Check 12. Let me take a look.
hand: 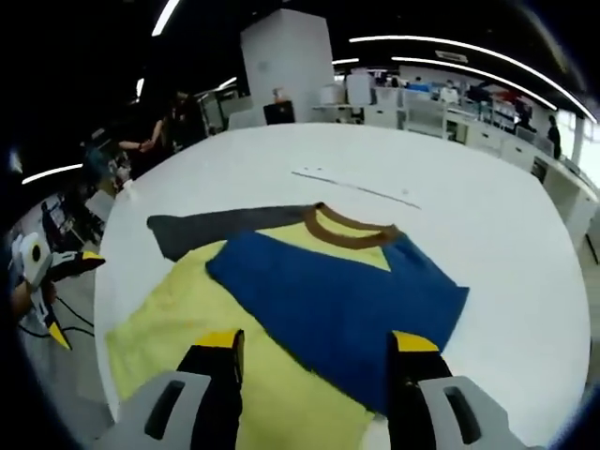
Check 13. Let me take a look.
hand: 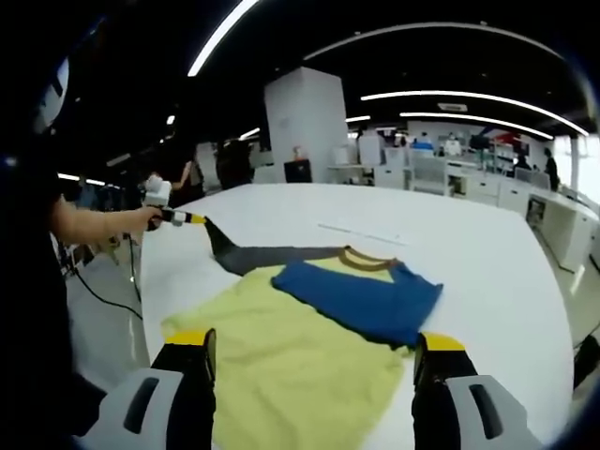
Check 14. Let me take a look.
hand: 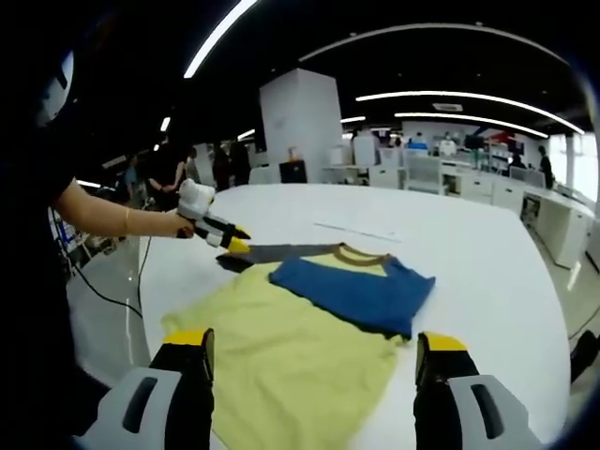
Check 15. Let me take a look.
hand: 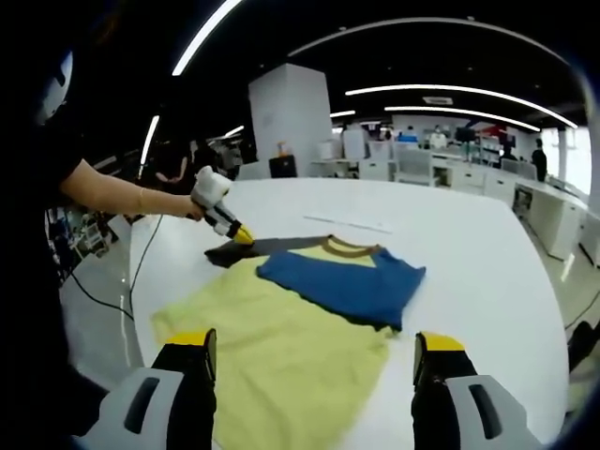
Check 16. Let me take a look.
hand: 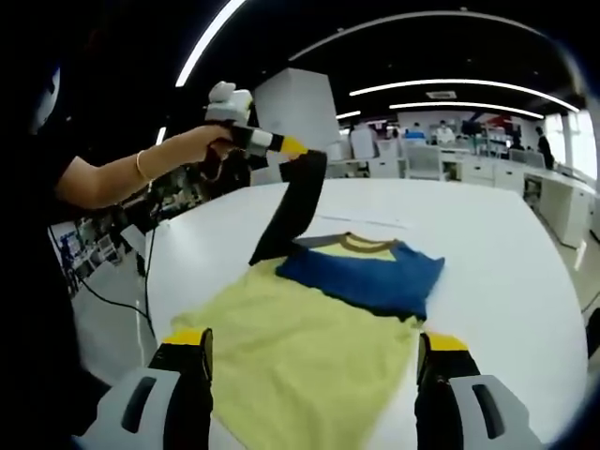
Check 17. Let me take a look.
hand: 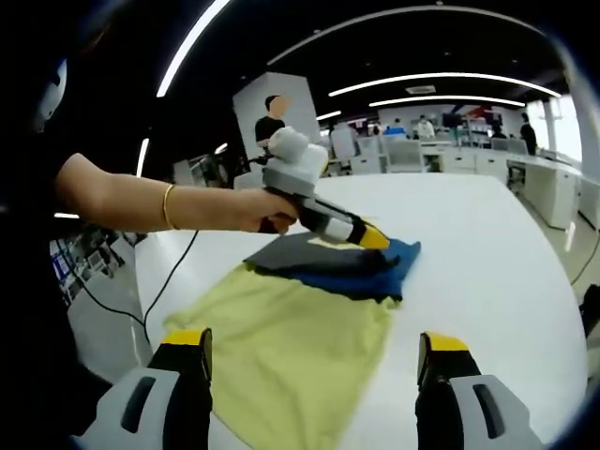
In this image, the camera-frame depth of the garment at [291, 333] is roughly 24 cm.
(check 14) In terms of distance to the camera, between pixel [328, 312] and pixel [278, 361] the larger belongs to pixel [328, 312].
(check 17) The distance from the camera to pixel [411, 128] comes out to 501 cm.
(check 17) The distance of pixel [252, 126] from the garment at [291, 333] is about 344 cm.
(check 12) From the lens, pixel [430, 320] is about 15 cm away.
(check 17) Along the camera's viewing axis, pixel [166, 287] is 43 cm out.
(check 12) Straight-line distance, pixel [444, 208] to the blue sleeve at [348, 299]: 25 cm.
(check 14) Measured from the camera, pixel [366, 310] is 28 cm away.
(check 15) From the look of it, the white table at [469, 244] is 37 cm from the camera.
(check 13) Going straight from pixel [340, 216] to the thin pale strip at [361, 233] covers 17 cm.
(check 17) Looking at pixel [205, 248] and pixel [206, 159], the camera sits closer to pixel [205, 248].
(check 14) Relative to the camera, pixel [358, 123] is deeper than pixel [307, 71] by 262 cm.
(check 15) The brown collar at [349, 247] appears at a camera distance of 43 cm.
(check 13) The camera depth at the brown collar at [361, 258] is 43 cm.
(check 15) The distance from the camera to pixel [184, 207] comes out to 38 cm.
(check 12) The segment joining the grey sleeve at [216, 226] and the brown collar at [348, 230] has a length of 23 cm.
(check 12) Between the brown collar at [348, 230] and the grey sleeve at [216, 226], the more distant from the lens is the grey sleeve.
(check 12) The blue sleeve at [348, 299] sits 19 cm from the camera.
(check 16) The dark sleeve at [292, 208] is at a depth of 34 cm.
